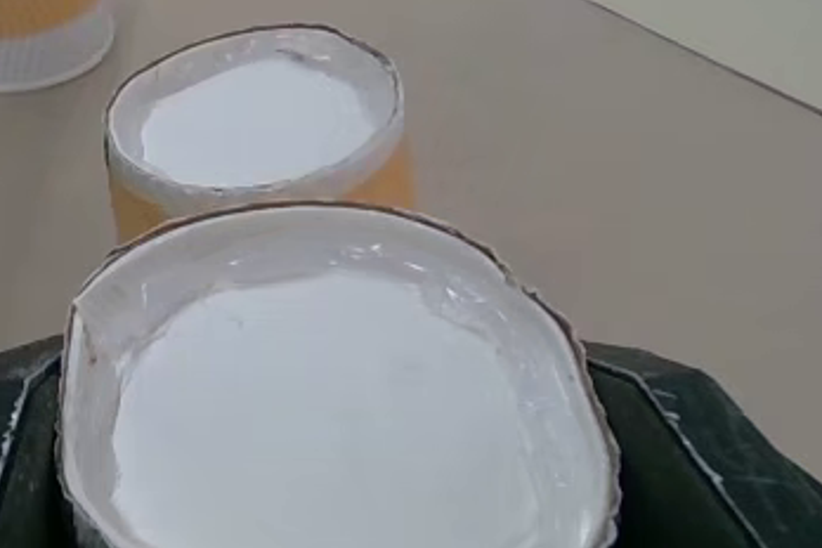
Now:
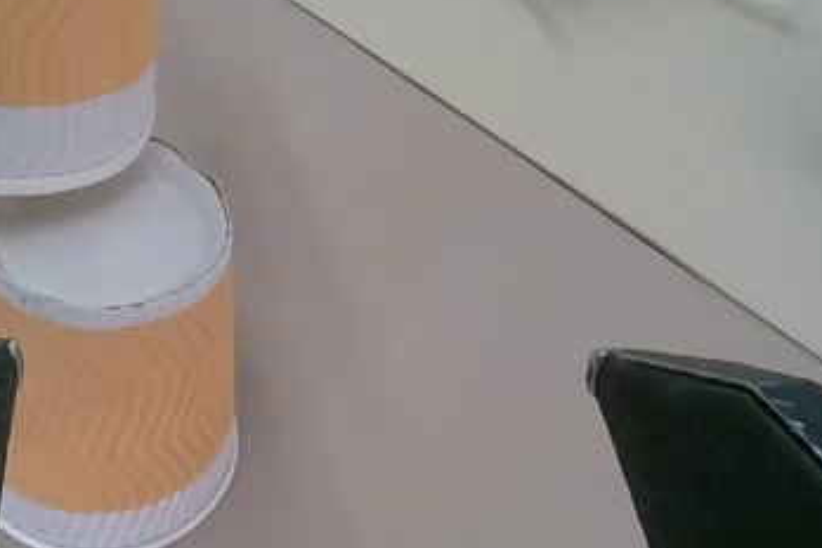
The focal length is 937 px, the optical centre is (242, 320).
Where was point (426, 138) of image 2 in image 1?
out of view
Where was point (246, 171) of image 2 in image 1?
[668, 266]
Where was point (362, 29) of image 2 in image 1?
[808, 84]
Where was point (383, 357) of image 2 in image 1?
out of view
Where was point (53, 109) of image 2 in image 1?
moved
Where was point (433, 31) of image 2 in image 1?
out of view
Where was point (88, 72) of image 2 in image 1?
moved
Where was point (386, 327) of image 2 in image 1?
out of view
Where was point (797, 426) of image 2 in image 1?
on the gripper
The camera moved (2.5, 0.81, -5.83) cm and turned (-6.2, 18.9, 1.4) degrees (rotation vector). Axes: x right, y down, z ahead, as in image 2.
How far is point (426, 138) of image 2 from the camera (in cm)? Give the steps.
Match in image 1: out of view, so can't triangulate
Estimated depth ≈ 34.8 cm
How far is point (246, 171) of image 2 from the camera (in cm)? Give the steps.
Match in image 1: (668, 266)
Lens distortion: small
Corrected for the turn = (668, 266) rotated by (6.2, -18.9, -1.4) degrees = (333, 165)
Parallax in x = 333 - 246 = 87 px
Pixels from centre = 333 - 242 = 91 px
Depth = (focal length * move right - pixels from centre * move ahead) / parallax = (937 * 2.5 - 91 * (-5.83)) / 87 = (2342.5 - (-530.53)) / 87 = 2873.03 / 87 = 33.0 cm
